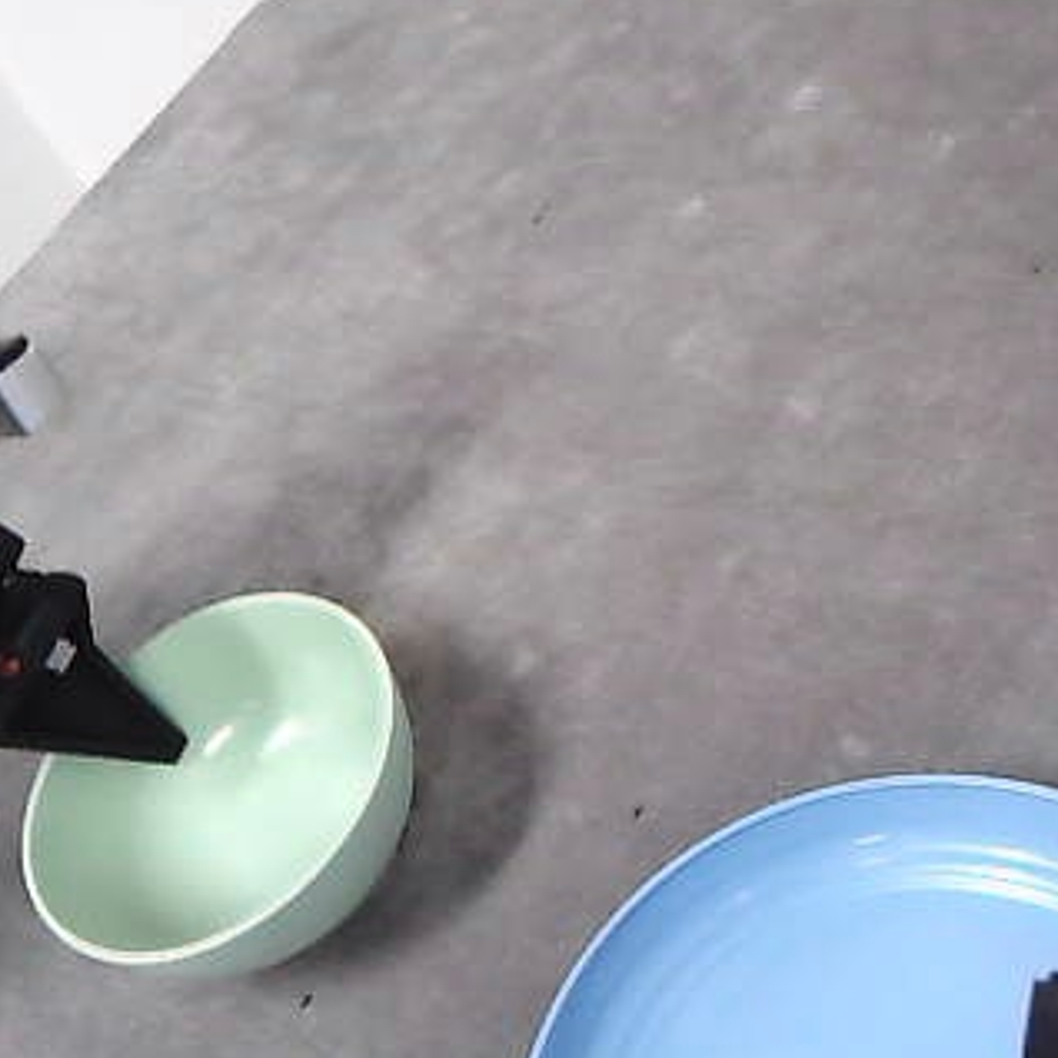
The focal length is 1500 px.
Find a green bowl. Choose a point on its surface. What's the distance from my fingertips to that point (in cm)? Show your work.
Where the fingertips would meet: at (487, 1027), depth ≈ 12.3 cm
Green bowl: at (207, 863), depth ≈ 51.2 cm
Ahead = object depth - fingertip depth = 51.2 - 12.3 = 38.9 cm
Right of the fingertips ≈ -9.2 cm
Down from the fingertips ≈ 3.7 cm
Distance = sqrt(ahead^2 + right^2 + down^2) = sqrt(38.9^2 + (-9.2)^2 + 3.7^2) = 40.1 cm
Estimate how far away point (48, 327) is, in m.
0.801
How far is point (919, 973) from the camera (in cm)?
39.3
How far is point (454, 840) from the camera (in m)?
0.487
